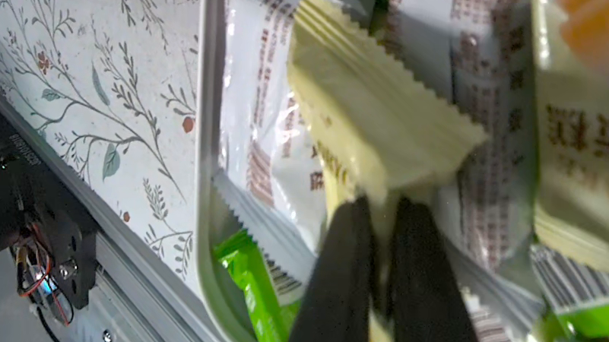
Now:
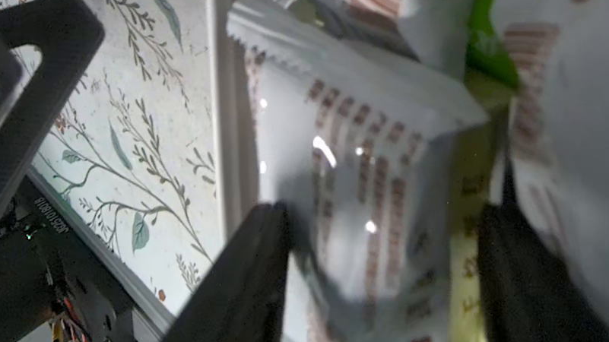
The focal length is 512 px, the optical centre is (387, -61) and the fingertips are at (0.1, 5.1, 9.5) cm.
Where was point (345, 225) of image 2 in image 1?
[276, 84]
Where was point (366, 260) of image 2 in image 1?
[287, 107]
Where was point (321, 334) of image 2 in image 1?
[255, 168]
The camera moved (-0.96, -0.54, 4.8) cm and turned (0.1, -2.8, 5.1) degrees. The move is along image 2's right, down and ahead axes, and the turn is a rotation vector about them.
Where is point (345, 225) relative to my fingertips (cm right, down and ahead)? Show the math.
Match in image 1: (276, 84)
Lens distortion: small
With the camera's turn undone = (276, 84) rotated by (-0.1, 2.8, -5.1) degrees = (315, 92)
Disparity in y = 92 - 225 = -133 px
Pixels from centre = 92 - (-61) = 153 px
Depth = (focal length * move down - pixels from centre * move ahead) / disparity = (512 * (-0.54) - 153 * 4.8) / (-133) = (-276.48 - 734.4) / (-133) = -1010.88 / (-133) = 7.6 cm
Right of the camera: about -0.6 cm
Down from the camera: about 4.0 cm
Offset = (right, down, depth) - fingertips = (-0.6, 4.0, 7.6) - (0.1, 5.1, 9.5) = (-0.7, -1.1, -1.9) cm
Is that point where the fingertips would close? no
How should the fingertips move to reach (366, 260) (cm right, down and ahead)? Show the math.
Match in image 1: (287, 107)
Lens distortion: small
With the camera's turn undone = (287, 107) rotated by (-0.1, 2.8, -5.1) degrees = (328, 114)
Disparity in y = 114 - 260 = -146 px
Pixels from centre = 114 - (-61) = 175 px
Depth = (focal length * move down - pixels from centre * move ahead) / disparity = (512 * (-0.54) - 175 * 4.8) / (-146) = (-276.48 - 840) / (-146) = -1116.48 / (-146) = 7.6 cm
Right of the camera: about -0.3 cm
Down from the camera: about 4.5 cm
Offset = (right, down, depth) - fingertips = (-0.3, 4.5, 7.6) - (0.1, 5.1, 9.5) = (-0.4, -0.6, -1.9) cm
Is that point where the fingertips would close? maybe
